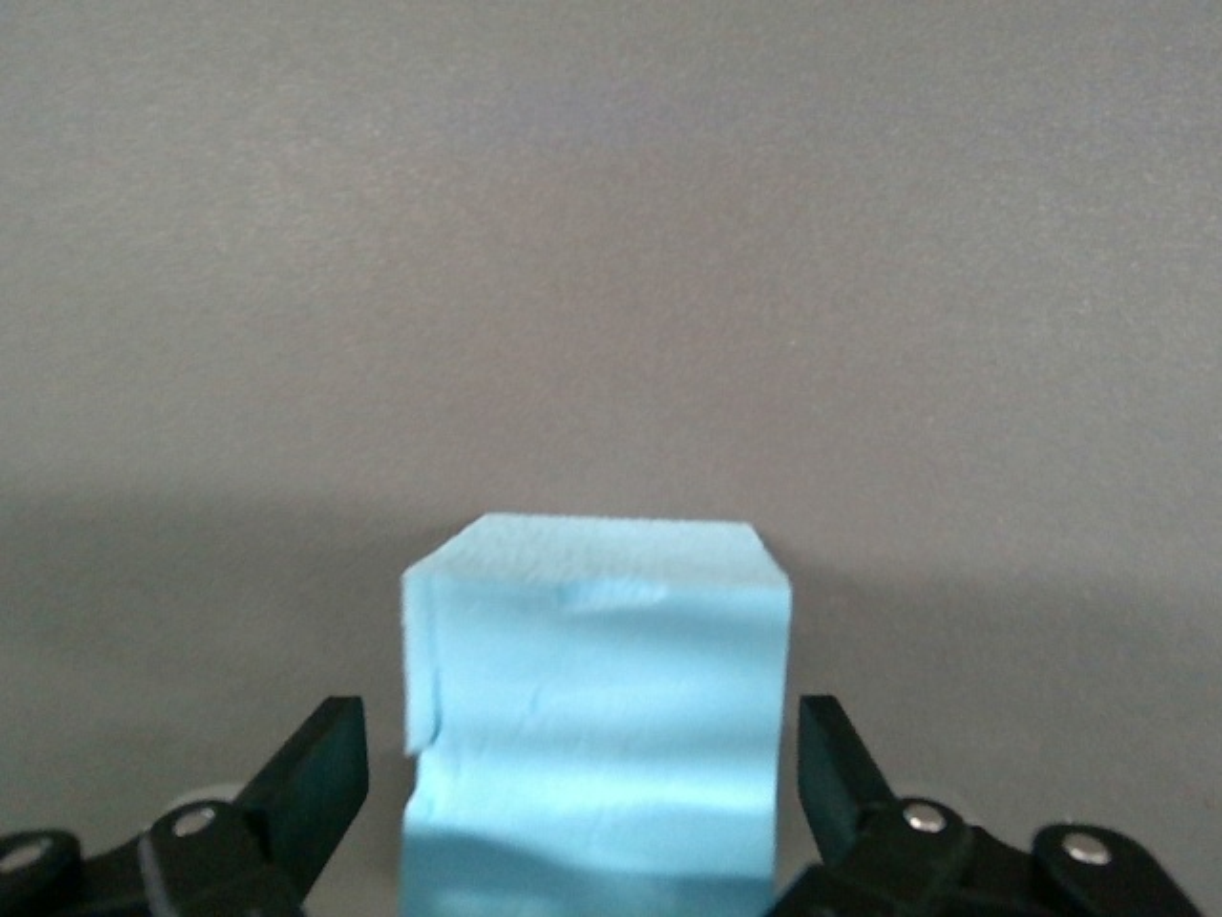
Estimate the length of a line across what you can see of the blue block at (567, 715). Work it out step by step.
Actual size ≈ 5.8 cm
Edges: (410, 715), (780, 717)
Size in the image = √((780 - 410)² + (717 - 715)²) = 370 px
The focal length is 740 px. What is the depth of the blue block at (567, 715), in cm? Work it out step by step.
Depth = focal length × actual size / size in the image = 740 × 5.8 / 370 = 11.6 cm
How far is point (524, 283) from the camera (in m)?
0.157
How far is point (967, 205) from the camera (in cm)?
15.5
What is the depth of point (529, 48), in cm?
15.3
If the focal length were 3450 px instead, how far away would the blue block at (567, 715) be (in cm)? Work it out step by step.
Depth = focal length × actual size / size in the image = 3450 × 5.8 / 370 = 54.1 cm
